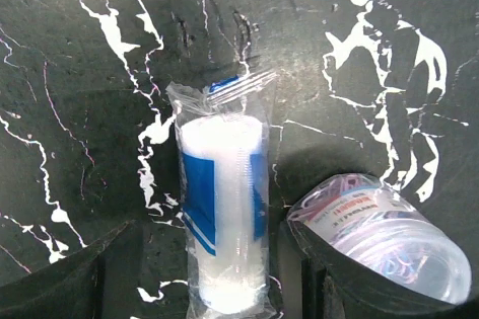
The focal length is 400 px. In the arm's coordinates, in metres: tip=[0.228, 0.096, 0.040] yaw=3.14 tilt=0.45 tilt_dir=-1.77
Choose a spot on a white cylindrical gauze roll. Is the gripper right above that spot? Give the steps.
White cylindrical gauze roll: at (225, 139)
Where the gripper would land: (210, 227)
Offset right in the image ≈ 0.006 m
Offset up in the image ≈ 0.034 m
Image right, in the arm's axes = (cos(yaw), sin(yaw)) = (cos(3.14), sin(3.14)) = (-1.000, 0.002)
Image up, in the arm's axes = (-sin(yaw), cos(yaw)) = (-0.002, -1.000)
Move = offset right × image right + offset up × image up = 0.006 × (-1.000, 0.002) + 0.034 × (-0.002, -1.000) = (-0.006, -0.034) m
Goal = tip + move = (0.228, 0.096) + (-0.006, -0.034) = (0.222, 0.062) m
Length of the move = √((-0.006)² + (-0.034)²) = 0.035 m
Lined up (within 0.02 m)? 0.035 ≥ 0.02, so no
